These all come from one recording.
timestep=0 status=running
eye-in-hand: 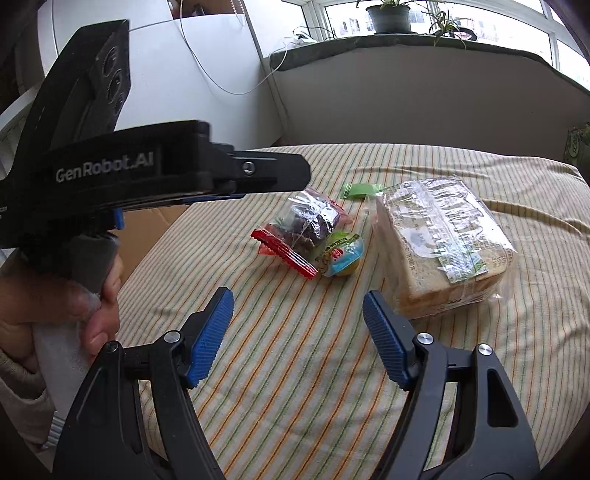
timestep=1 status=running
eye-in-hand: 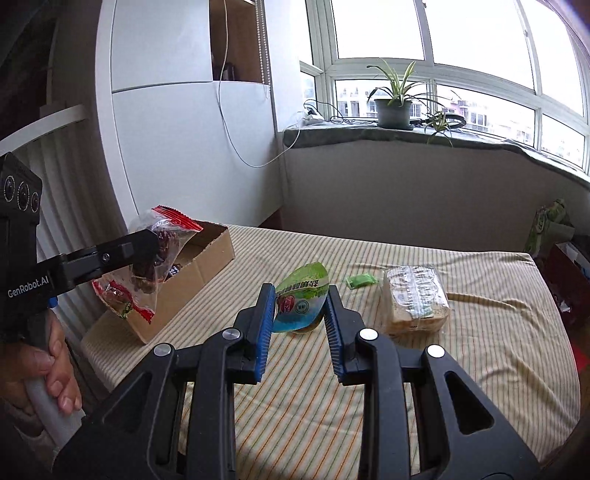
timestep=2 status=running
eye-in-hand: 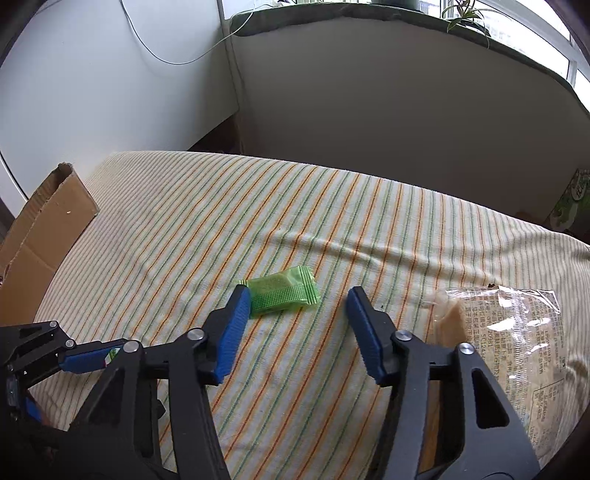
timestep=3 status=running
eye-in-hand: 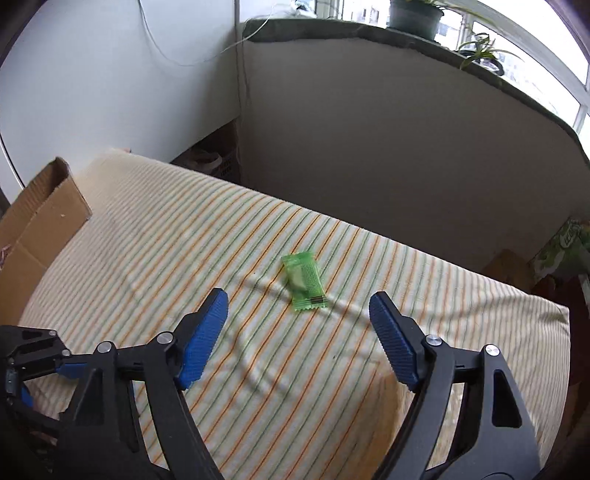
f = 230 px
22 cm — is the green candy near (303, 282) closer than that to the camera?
Yep.
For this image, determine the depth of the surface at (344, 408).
10.7 cm.
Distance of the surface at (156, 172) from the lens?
24.0 cm.
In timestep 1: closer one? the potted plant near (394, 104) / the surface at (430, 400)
The surface at (430, 400).
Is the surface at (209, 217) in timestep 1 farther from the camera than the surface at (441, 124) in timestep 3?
Yep.
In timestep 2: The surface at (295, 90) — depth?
51.9 cm.
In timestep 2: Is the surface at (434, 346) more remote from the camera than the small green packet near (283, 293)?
Nope.
